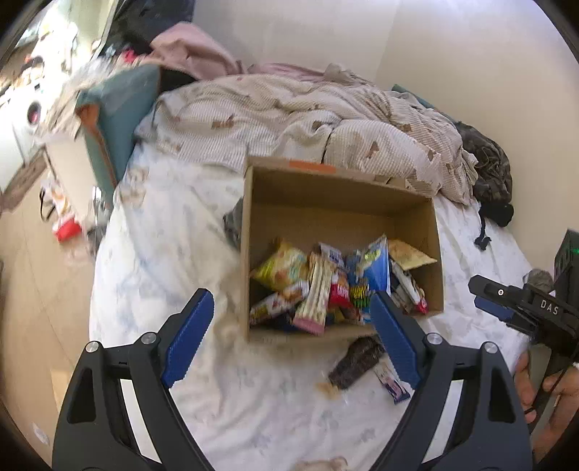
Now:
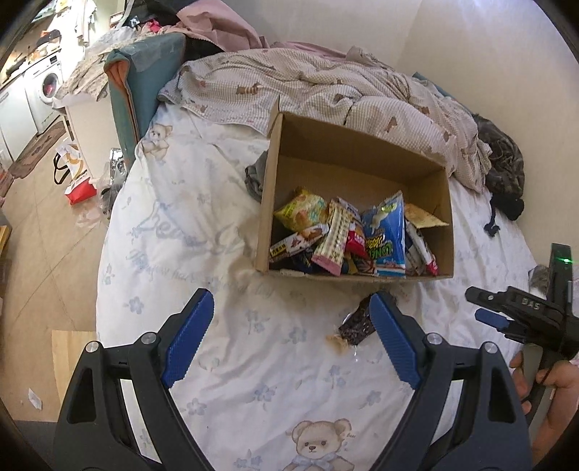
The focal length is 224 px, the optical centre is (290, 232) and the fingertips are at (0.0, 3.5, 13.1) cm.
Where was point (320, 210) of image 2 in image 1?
[300, 266]
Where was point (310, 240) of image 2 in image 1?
[291, 301]
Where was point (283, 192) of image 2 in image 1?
[262, 244]
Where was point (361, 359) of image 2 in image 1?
[352, 401]
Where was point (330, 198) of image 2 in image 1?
[311, 249]
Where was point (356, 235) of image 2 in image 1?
[340, 287]
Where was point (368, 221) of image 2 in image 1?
[351, 268]
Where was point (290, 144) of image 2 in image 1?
[264, 197]
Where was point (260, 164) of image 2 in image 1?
[237, 213]
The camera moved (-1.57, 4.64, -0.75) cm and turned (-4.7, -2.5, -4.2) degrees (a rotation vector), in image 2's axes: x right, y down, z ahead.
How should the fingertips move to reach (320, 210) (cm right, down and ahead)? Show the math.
Match in image 1: (300, 266)
Lens distortion: small
Without the rotation = (300, 266) rotated by (4.7, 2.5, 4.2) degrees = (308, 248)
Disparity in y = 248 - 210 = 38 px
Pixels from centre = 248 - 232 = 16 px
Depth = (focal length * move down - pixels from centre * move ahead) / disparity = (224 * 4.64 - 16 * (-0.75)) / 38 = (1039.36 - (-12)) / 38 = 1051.36 / 38 = 27.7 cm
Right of the camera = (x - centre x) * depth / focal length = (320 - 290) * 27.7 / 224 = 3.7 cm
Down from the camera = (y - centre y) * depth / focal length = (210 - 232) * 27.7 / 224 = -2.7 cm
From the fingertips = (right, down, depth) - fingertips = (3.7, -2.7, 27.7) - (0.0, 3.5, 13.1) = (3.7, -6.2, 14.6) cm
Between the fingers? no
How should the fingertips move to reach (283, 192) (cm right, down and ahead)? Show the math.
Match in image 1: (262, 244)
Lens distortion: small
Without the rotation = (262, 244) rotated by (4.7, 2.5, 4.2) degrees = (272, 224)
Disparity in y = 224 - 192 = 32 px
Pixels from centre = 224 - 232 = -8 px
Depth = (focal length * move down - pixels from centre * move ahead) / disparity = (224 * 4.64 - (-8) * (-0.75)) / 32 = (1039.36 - 6) / 32 = 1033.36 / 32 = 32.3 cm
Right of the camera = (x - centre x) * depth / focal length = (283 - 290) * 32.3 / 224 = -1.0 cm
Down from the camera = (y - centre y) * depth / focal length = (192 - 232) * 32.3 / 224 = -5.8 cm
From the fingertips = (right, down, depth) - fingertips = (-1.0, -5.8, 32.3) - (0.0, 3.5, 13.1) = (-1.0, -9.3, 19.2) cm
Between the fingers? no
